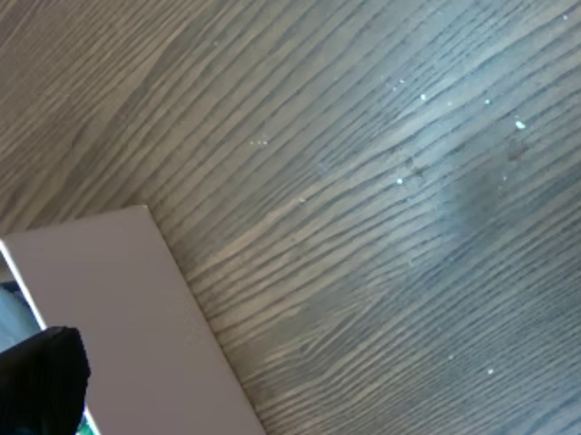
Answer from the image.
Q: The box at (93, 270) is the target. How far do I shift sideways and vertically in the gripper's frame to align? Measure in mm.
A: 133 to the left, 106 down
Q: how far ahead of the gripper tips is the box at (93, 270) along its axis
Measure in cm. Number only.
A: 17.0
